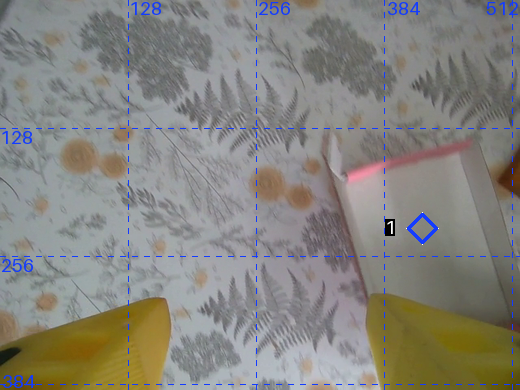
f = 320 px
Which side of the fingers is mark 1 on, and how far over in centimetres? 18.9 to the right
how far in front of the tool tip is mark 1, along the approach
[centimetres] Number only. 25.4
